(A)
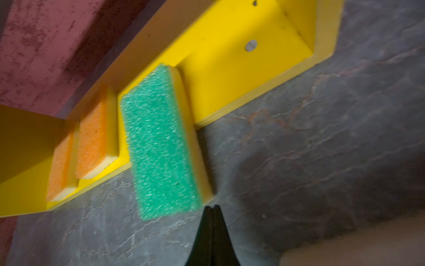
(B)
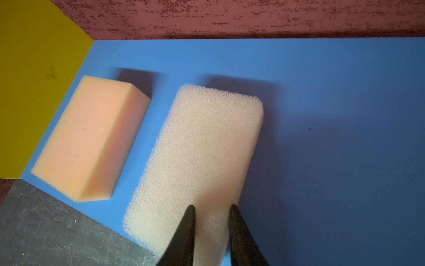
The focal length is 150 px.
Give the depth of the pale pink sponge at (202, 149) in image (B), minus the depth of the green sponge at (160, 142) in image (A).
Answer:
-2.2 cm
